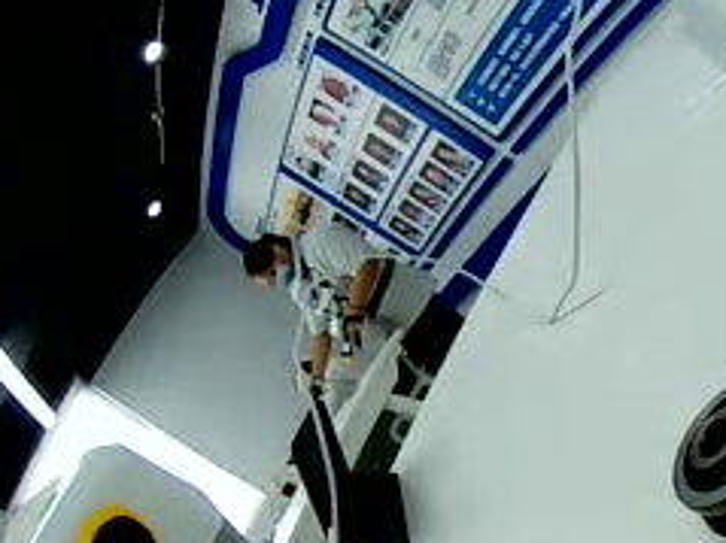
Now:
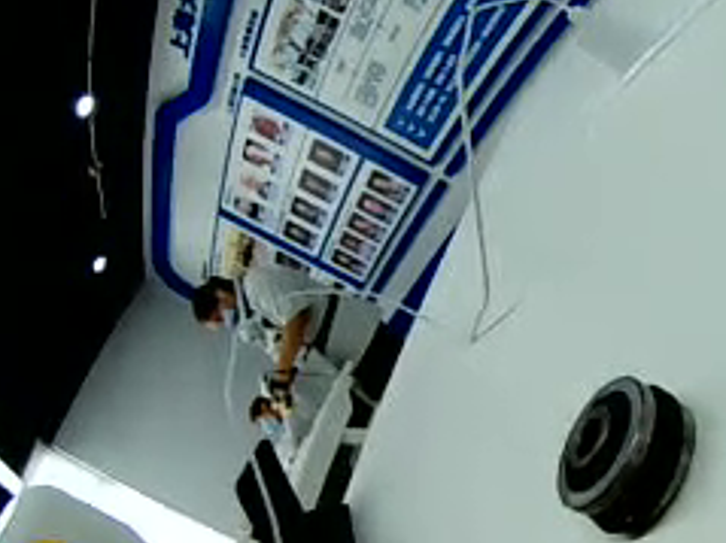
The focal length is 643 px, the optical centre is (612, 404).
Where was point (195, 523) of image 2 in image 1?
[227, 473]
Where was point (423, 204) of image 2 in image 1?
[487, 179]
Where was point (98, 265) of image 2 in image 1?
[152, 210]
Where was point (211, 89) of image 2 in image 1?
[282, 45]
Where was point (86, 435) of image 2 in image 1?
[127, 376]
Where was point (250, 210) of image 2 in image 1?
[311, 169]
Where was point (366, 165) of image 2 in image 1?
[432, 134]
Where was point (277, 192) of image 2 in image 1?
[341, 154]
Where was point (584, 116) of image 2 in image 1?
[678, 108]
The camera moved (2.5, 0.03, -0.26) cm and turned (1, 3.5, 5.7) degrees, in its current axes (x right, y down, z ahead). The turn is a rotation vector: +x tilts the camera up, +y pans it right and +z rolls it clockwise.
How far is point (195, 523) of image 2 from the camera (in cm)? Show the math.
In image 1: (227, 473)
Lens distortion: too large to triangulate
Depth ≈ 363.8 cm
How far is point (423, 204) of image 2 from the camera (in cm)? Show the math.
In image 1: (487, 179)
Lens distortion: too large to triangulate
Depth ≈ 296.2 cm
